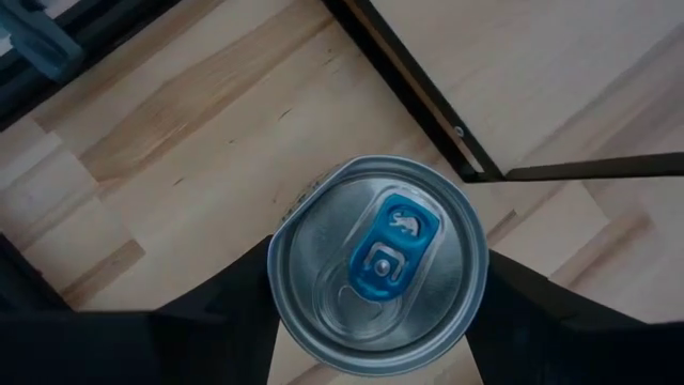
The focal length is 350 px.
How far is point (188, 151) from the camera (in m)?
0.21
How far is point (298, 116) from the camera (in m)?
0.22
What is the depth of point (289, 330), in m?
0.08
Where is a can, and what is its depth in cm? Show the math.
Position in the image: (378, 256)
Edge pixels: (302, 346), (459, 190)
Span in the image = sqrt((459 - 302)^2 + (346 - 190)^2) = 221 px
Actual span: about 5.1 cm
Distance = focal length * actual span / span in the image = 350 * 5.1 / 221 = 8.1 cm
